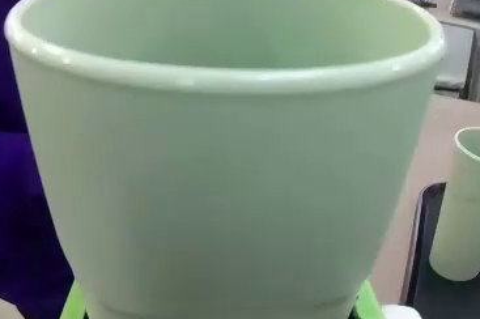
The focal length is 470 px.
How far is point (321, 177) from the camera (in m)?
0.061
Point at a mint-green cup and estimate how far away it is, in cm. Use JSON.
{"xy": [225, 115], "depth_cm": 5.4}
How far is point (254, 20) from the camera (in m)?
0.115
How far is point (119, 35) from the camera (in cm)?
10.5
